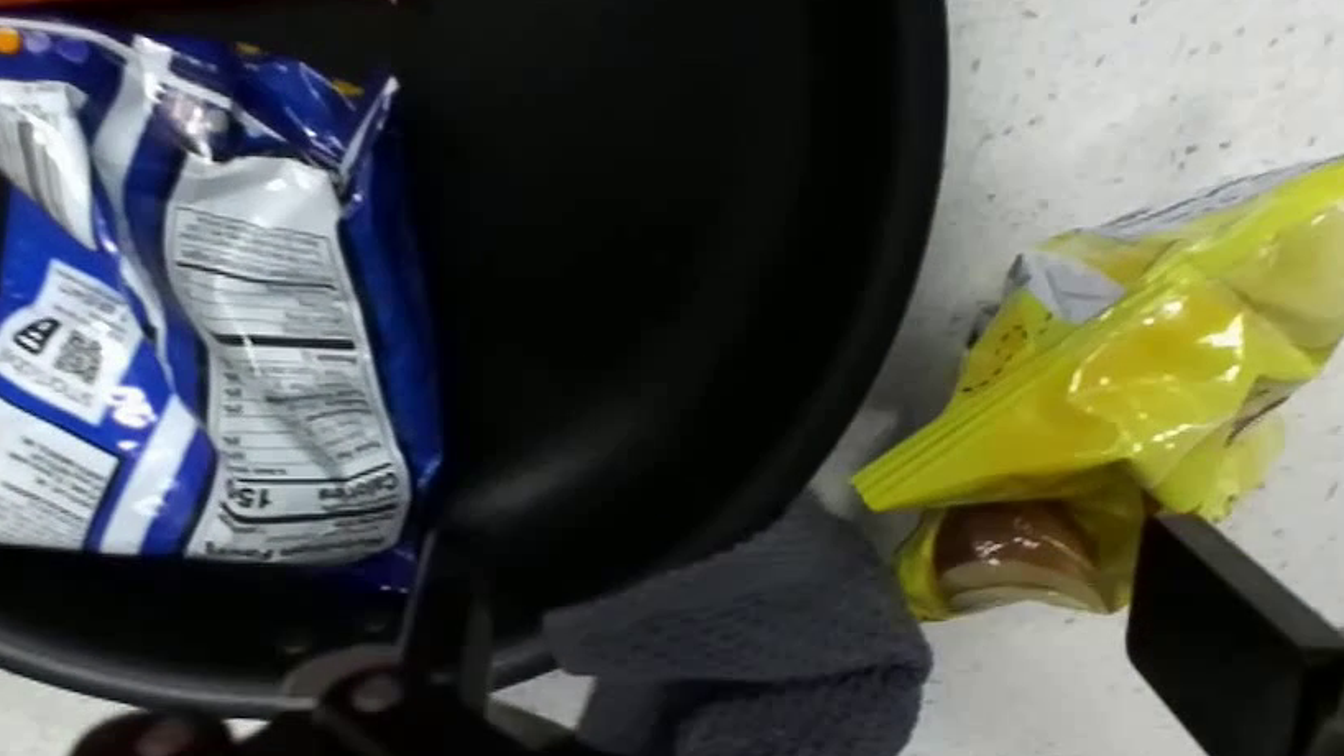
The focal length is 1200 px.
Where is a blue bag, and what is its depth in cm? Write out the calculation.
Pixel: (199, 410)
Opposite edges: (129, 554), (188, 41)
Apparent size = √((188 − 129)² + (554 − 41)²) = 516 px
True size ≈ 11.6 cm
Distance = focal length × true size / apparent size = 1200 × 11.6 / 516 = 27.0 cm
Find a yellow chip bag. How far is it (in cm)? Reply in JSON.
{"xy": [1177, 311], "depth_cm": 22.0}
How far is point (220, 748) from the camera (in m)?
0.105
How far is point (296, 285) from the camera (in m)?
0.266
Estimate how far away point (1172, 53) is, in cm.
28.3
